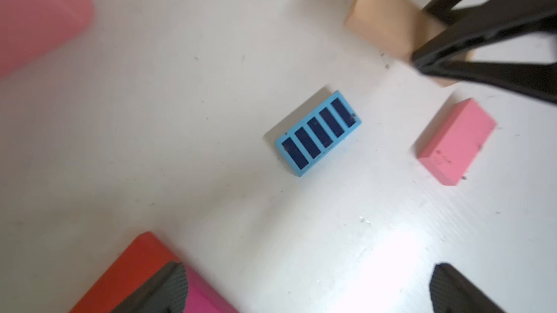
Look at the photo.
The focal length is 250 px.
Measured end to end, the light pink block located at column 448, row 155 is approximately 6 centimeters.
The distance separating the light pink block located at column 448, row 155 and the orange block located at column 145, row 254 is roughly 20 centimeters.
Between the light pink block located at column 448, row 155 and the orange block located at column 145, row 254, the one that comes first in depth is the orange block.
